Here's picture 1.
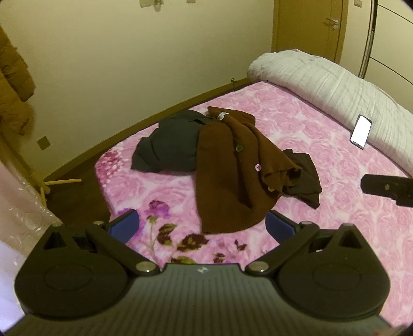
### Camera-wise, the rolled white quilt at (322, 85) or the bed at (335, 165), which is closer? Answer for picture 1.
the bed

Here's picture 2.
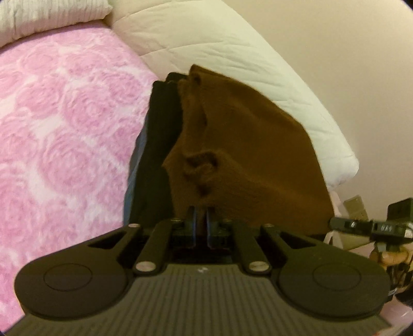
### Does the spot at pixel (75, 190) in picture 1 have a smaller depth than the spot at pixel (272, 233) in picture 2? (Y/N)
N

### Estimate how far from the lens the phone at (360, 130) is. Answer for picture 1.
25.2 inches

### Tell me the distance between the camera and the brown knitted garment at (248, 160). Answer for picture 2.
8.7 inches

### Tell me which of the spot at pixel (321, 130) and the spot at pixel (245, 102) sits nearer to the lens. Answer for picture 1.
the spot at pixel (321, 130)

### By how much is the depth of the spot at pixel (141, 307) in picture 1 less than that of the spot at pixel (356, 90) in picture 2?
16.6 inches

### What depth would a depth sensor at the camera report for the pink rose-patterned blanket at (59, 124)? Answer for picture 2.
12.0 inches

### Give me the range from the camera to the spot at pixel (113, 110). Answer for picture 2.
15.7 inches

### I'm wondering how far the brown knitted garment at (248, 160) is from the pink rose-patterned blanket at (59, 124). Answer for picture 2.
14.2 inches

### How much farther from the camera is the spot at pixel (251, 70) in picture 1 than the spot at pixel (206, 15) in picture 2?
23.0 inches

